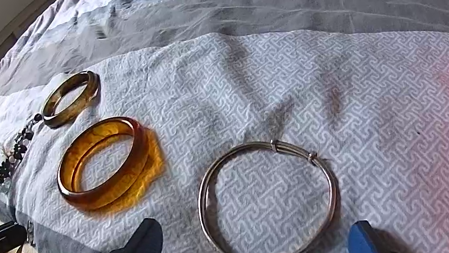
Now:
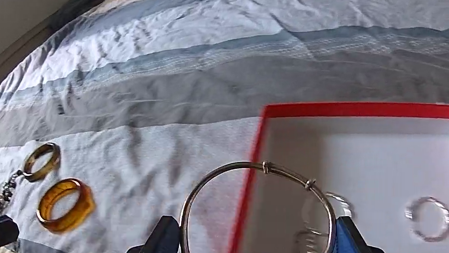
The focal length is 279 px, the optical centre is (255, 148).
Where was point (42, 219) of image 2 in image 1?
[65, 190]
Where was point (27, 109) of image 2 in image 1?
[57, 44]
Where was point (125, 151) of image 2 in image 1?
[219, 69]
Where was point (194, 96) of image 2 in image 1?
[316, 1]
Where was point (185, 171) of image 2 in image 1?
[352, 100]
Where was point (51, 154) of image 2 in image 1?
[85, 86]
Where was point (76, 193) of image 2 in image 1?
[127, 142]
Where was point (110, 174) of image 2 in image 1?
[193, 107]
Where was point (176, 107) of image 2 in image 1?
[293, 12]
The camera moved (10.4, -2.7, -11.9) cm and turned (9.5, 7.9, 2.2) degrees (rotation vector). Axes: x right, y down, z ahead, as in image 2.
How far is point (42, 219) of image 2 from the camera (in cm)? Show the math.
Same point in image 1: (65, 190)
Lens distortion: too large to triangulate
Estimated depth ≈ 25.0 cm
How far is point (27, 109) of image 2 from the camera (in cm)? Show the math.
Same point in image 1: (57, 44)
Lens distortion: too large to triangulate
Estimated depth ≈ 51.9 cm
